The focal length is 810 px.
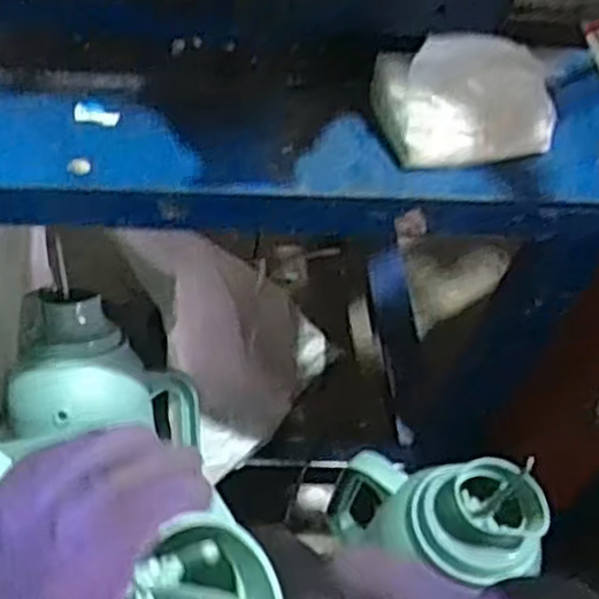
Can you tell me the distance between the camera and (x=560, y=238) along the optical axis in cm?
70.6

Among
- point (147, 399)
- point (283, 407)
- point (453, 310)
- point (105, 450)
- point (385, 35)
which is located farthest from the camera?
point (453, 310)

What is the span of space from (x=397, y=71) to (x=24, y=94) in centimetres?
28.9

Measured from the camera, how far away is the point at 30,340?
80.5 centimetres

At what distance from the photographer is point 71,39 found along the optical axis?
0.69 meters

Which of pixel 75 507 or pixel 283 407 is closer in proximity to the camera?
pixel 75 507

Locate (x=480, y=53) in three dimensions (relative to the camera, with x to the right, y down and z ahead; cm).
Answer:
(12.8, -17.7, 64.3)

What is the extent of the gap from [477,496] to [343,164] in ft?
1.05

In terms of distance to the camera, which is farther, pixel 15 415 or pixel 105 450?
pixel 15 415

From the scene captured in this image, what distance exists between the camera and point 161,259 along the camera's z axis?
84.3cm

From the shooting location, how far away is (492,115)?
64.9cm

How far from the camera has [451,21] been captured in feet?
2.10

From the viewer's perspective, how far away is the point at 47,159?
60.8cm

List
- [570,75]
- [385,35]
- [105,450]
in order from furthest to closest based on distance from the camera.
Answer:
1. [570,75]
2. [385,35]
3. [105,450]

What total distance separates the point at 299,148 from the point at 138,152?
0.12m

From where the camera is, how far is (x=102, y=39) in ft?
2.25

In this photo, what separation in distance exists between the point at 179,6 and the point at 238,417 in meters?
0.44

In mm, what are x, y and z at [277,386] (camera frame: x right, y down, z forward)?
(-29, 112, 1038)

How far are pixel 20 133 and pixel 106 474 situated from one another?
38.7cm

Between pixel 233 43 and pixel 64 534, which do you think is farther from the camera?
pixel 233 43

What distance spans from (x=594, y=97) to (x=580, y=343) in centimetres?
39.5

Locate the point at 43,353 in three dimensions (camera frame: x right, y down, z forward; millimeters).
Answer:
(-258, 54, 794)

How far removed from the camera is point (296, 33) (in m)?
0.68
